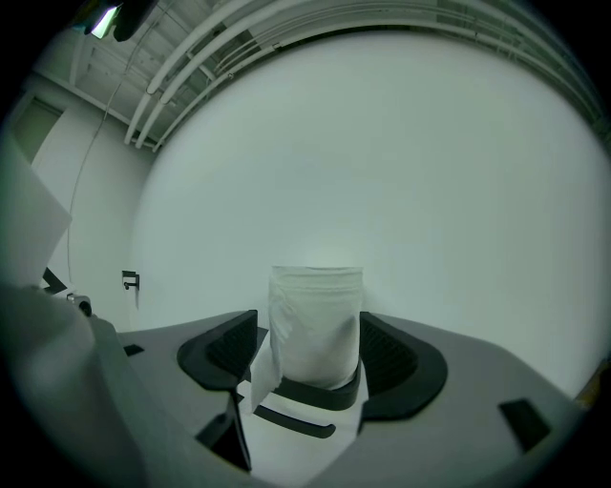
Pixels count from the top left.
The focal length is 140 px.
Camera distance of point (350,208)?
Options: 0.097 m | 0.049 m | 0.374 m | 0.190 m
0.190 m
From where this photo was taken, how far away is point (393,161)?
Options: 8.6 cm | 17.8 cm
17.8 cm
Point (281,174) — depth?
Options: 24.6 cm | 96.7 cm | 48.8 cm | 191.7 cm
24.6 cm
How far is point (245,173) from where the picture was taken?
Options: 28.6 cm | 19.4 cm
28.6 cm
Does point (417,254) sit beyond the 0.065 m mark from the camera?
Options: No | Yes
Yes
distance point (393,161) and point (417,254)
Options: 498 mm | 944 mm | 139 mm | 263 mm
139 mm
